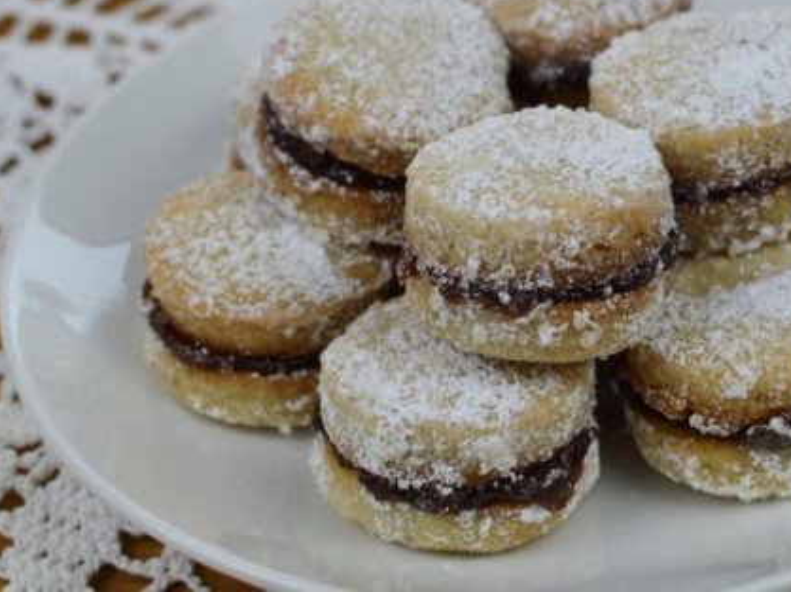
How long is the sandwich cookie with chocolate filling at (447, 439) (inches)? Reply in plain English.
A ruler laid along the sandwich cookie with chocolate filling at (447, 439) would read about 1.6 inches.

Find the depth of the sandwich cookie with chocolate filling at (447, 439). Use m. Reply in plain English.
The distance from the camera to the sandwich cookie with chocolate filling at (447, 439) is 0.355 meters.

